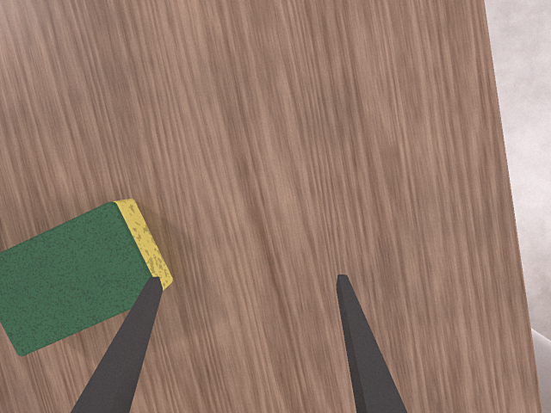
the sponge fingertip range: 13 centimeters
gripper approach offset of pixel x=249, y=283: 6 centimeters
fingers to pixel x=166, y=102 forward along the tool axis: 13 centimeters
